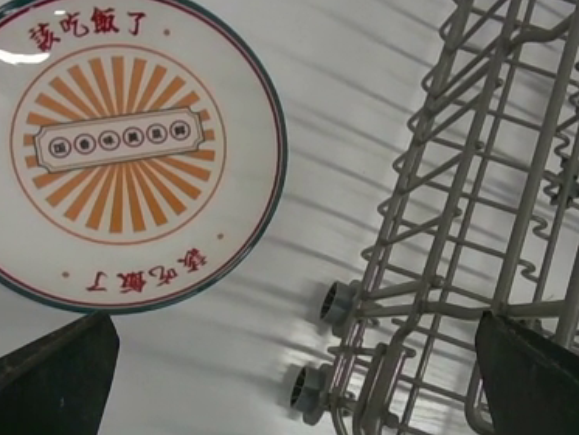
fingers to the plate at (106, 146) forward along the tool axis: 20.0 cm
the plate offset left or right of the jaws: Left 12.0 cm
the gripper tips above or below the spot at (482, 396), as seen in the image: Above
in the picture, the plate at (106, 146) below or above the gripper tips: Above
